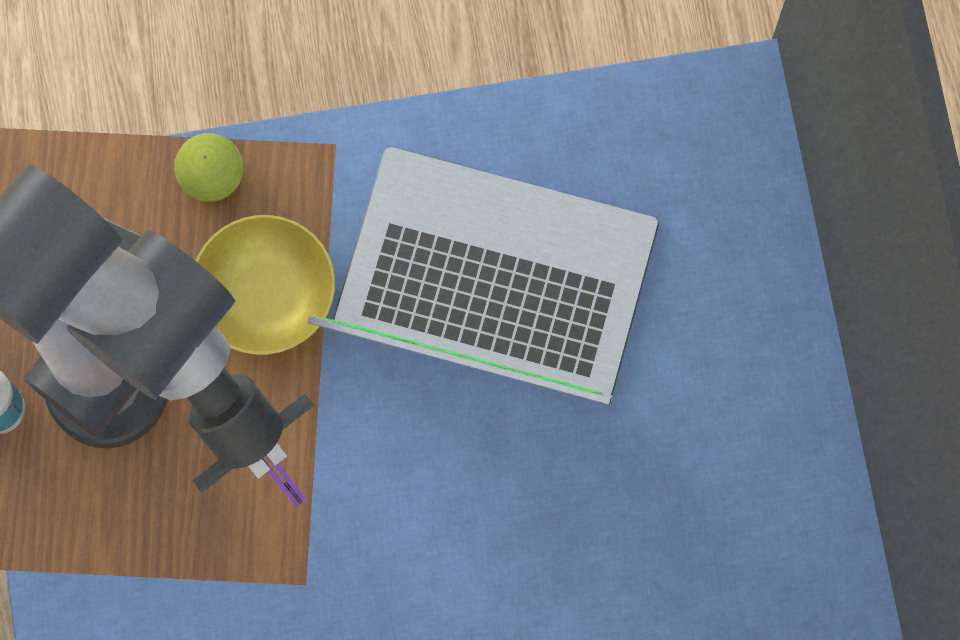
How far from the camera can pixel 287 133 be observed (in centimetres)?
271.3

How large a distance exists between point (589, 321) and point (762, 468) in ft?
0.822

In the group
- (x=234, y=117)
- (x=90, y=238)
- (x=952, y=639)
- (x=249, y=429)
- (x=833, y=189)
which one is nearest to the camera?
(x=90, y=238)

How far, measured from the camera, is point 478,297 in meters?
2.654

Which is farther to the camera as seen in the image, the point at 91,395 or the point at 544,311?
the point at 544,311

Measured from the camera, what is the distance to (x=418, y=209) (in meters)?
2.679

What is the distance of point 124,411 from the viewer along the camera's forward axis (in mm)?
2599

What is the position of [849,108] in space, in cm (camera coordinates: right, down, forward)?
(37.4, -21.4, 240.6)

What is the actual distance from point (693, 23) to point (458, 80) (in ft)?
1.133

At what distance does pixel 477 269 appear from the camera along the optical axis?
2.661 meters

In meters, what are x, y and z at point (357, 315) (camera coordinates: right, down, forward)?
(-0.136, -0.005, 2.649)

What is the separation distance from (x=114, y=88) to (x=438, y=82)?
1.503ft

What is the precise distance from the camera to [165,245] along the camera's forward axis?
206.6 cm

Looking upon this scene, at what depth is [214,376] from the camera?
2110 mm

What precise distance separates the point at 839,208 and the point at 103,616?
90.8cm

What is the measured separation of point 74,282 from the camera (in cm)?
196.6

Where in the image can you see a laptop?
[496,274]

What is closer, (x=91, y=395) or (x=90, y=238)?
(x=90, y=238)
